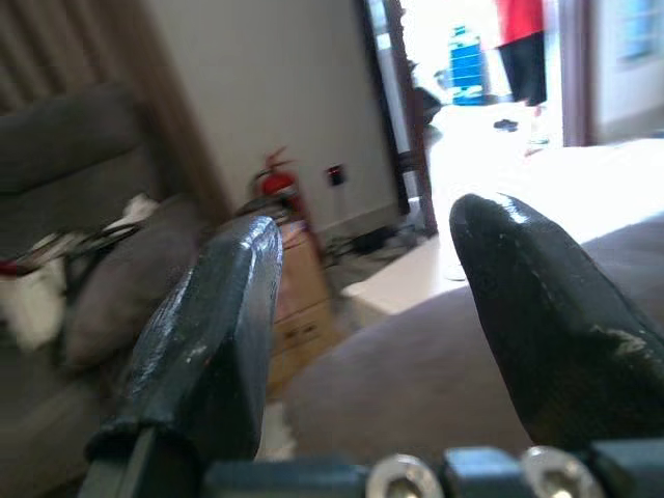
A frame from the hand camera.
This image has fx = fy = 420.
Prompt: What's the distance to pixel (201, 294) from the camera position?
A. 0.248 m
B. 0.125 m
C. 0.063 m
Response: C. 0.063 m

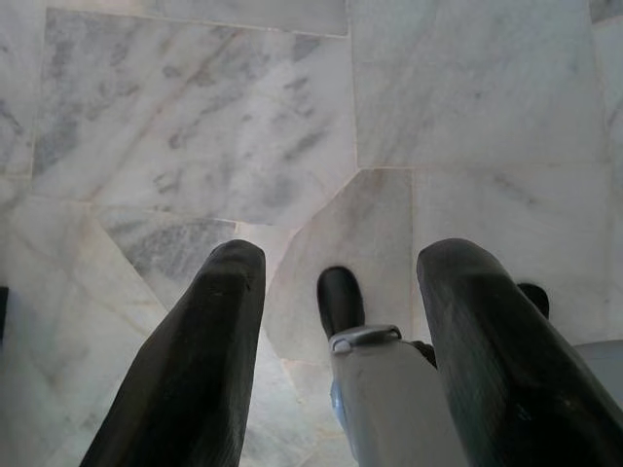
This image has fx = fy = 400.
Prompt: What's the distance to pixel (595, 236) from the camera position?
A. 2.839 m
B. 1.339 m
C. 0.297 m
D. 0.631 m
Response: D. 0.631 m

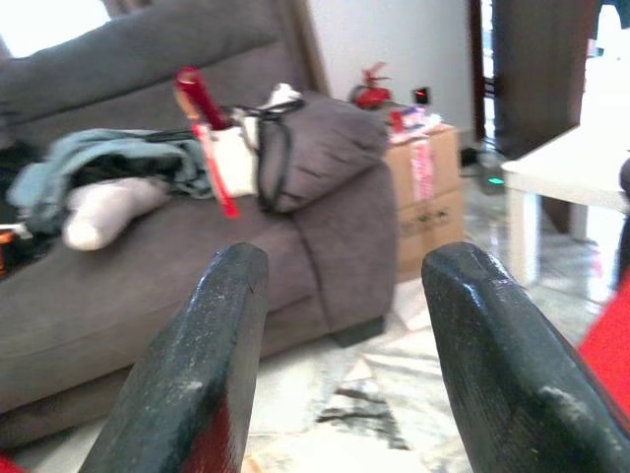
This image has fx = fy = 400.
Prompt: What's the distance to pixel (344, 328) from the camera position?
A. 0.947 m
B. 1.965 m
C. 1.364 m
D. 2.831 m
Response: A. 0.947 m

